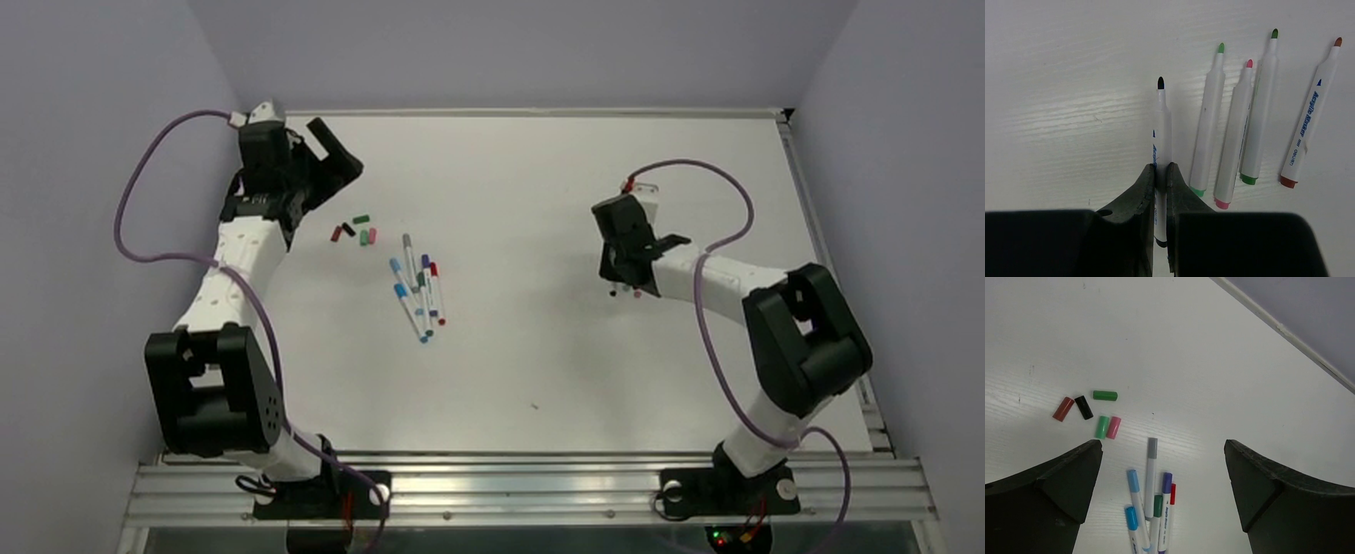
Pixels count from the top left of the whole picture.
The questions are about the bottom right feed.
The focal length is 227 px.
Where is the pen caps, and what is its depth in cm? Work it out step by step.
Position in the image: (1105, 395)
Endpoints: (1092, 395), (1117, 396)
Span in the image = √((1117 - 1092)² + (396 - 395)²) = 25 px
Actual span ≈ 3.2 cm
Depth = focal length × actual span / span in the image = 227 × 3.2 / 25 = 29.1 cm
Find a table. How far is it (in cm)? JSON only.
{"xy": [1216, 363], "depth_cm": 40.4}
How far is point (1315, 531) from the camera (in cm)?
6.0
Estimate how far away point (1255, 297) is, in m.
0.45
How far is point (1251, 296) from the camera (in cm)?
45.0
